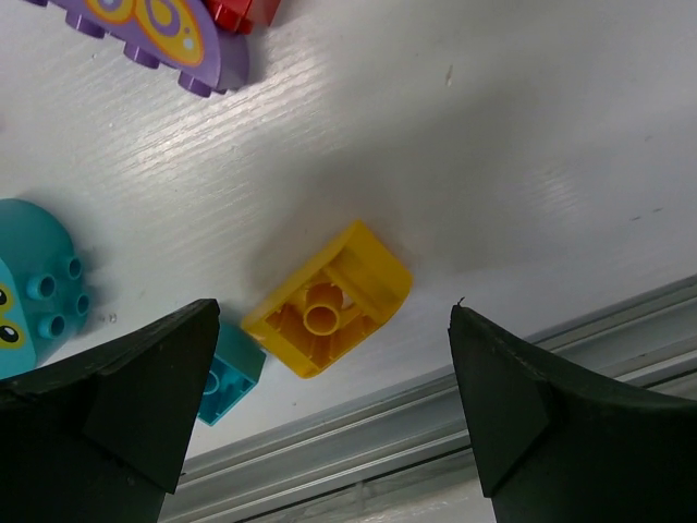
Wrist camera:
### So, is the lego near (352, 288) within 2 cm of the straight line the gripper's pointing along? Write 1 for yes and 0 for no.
1

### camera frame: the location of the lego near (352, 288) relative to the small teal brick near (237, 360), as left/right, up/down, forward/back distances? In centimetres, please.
right 4.4 cm, up 2.9 cm and back 1.6 cm

